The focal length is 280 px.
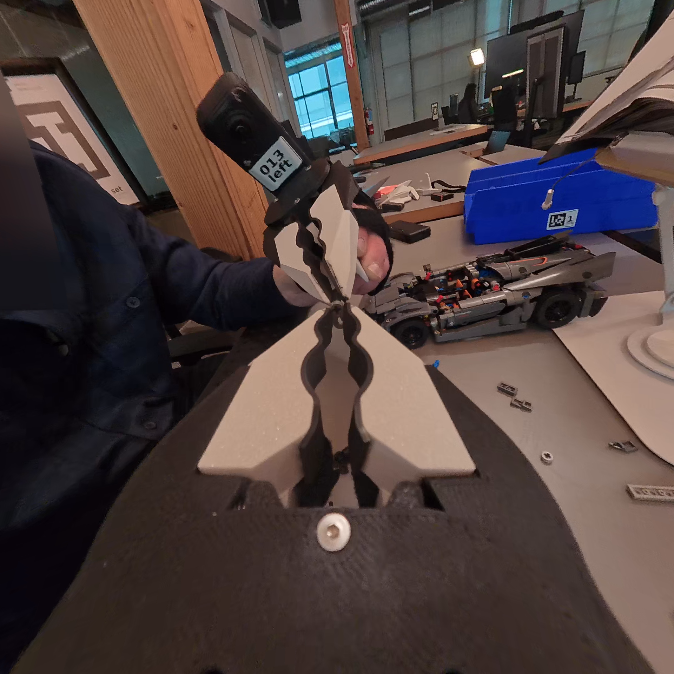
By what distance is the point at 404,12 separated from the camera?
4.969 m

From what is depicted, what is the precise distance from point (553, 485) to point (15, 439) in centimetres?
43.4

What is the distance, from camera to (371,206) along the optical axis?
0.794ft

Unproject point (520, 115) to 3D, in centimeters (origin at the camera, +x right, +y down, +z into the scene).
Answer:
(230.7, -278.9, 356.3)

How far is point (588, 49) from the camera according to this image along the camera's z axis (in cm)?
476.2

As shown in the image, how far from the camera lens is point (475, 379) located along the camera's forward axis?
0.297 meters

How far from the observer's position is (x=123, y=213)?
1.258 ft

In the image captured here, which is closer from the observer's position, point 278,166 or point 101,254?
point 278,166

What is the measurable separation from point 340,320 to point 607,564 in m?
0.213

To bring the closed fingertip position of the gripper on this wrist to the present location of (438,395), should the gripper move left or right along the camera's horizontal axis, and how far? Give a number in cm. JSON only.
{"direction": "right", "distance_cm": 2.9}

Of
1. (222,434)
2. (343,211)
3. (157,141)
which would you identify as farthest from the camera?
(157,141)

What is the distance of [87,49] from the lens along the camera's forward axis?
2.545m

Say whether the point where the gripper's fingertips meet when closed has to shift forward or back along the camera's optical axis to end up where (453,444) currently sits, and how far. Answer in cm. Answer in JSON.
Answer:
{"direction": "back", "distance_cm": 8.3}

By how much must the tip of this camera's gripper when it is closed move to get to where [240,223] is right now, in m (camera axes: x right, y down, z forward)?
(-0.246, -0.274, 0.569)

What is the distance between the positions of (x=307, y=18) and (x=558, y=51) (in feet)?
17.524

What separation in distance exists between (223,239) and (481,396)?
2.391 feet

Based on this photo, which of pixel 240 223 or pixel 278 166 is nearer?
pixel 278 166

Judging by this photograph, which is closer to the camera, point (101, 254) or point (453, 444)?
point (453, 444)

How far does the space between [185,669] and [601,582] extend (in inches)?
9.13

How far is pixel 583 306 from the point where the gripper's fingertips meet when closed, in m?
0.312

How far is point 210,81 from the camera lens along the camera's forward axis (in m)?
0.623

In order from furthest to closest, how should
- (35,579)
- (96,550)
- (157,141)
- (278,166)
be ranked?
(157,141) > (35,579) > (278,166) > (96,550)

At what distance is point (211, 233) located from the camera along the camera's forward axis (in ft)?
2.476

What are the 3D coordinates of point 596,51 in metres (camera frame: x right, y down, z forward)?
(4.381, -4.825, 4.772)

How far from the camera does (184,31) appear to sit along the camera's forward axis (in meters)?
0.556

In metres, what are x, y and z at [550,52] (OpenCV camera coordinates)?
(0.902, -1.201, 1.196)

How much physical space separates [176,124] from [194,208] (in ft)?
0.562
